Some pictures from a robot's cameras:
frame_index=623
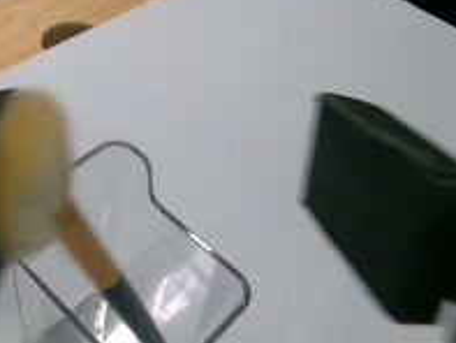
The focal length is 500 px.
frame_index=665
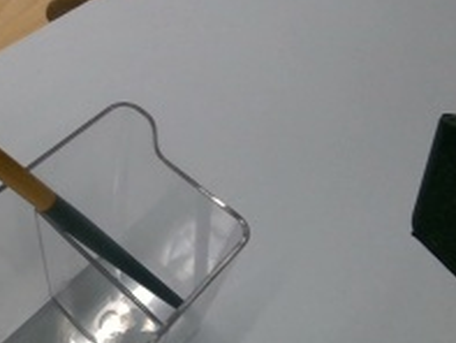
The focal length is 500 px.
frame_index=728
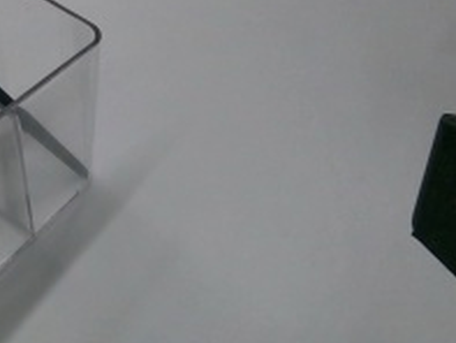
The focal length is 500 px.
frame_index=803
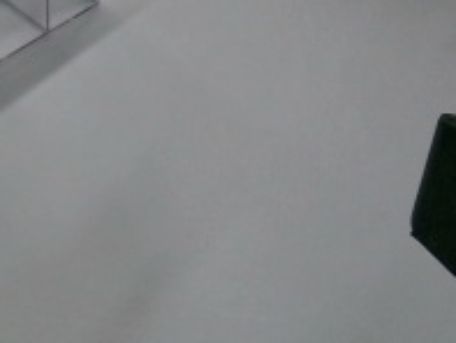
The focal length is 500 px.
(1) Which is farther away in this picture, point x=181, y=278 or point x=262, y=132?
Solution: Point x=262, y=132
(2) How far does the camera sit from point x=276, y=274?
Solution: About 215 millimetres
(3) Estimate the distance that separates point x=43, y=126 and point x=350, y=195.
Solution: About 148 millimetres
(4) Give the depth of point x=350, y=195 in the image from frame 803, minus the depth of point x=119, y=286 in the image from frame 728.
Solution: 45 millimetres
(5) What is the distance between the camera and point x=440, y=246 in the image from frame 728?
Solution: About 92 millimetres
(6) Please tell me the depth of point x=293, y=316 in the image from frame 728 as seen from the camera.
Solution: About 216 millimetres
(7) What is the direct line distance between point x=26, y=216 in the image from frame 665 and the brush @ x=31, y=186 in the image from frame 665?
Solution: About 24 millimetres
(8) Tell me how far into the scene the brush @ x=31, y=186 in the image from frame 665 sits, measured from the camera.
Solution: About 138 millimetres
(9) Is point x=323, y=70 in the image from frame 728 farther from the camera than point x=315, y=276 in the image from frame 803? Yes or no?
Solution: Yes
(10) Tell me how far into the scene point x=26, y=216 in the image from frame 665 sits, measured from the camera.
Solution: About 157 millimetres
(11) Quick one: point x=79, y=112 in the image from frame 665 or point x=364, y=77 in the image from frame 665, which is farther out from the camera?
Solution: Point x=364, y=77 in the image from frame 665
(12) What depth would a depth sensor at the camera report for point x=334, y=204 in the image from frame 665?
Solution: About 290 millimetres
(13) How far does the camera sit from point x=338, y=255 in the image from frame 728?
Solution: About 239 millimetres
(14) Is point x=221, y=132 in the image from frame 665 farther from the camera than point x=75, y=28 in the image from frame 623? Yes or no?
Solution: No
